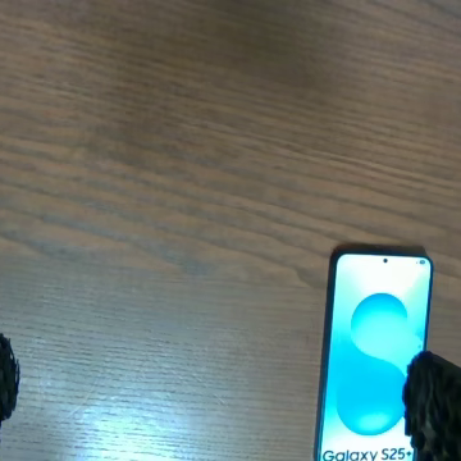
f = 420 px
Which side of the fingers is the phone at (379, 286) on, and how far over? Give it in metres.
Right by 0.12 m.
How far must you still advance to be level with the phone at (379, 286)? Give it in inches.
7 in.
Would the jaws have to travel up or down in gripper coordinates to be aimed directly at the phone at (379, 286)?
Down.
